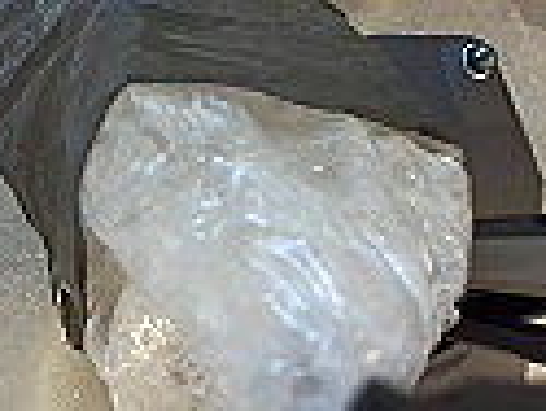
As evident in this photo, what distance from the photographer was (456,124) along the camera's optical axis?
537 mm

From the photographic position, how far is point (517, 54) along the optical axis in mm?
1091

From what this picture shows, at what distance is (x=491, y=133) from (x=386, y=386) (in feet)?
1.788

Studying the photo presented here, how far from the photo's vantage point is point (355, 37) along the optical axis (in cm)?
20.4

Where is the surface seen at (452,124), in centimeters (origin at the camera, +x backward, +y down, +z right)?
(-52.7, -10.4, 22.9)

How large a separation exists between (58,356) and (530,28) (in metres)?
1.353

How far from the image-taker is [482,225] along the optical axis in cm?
19.8

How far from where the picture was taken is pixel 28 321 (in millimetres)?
563

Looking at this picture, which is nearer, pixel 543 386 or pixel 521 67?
pixel 543 386

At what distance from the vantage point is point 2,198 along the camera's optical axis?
597 millimetres

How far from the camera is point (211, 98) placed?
14.2 centimetres

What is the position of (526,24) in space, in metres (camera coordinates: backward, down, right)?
(-1.118, -0.490, 0.680)

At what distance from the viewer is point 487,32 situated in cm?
106.5

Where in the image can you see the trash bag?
(32,120)

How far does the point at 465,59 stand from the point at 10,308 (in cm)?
73.9

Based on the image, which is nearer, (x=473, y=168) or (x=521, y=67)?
(x=473, y=168)

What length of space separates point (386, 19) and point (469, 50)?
1.450 ft

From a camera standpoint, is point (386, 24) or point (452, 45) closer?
point (452, 45)
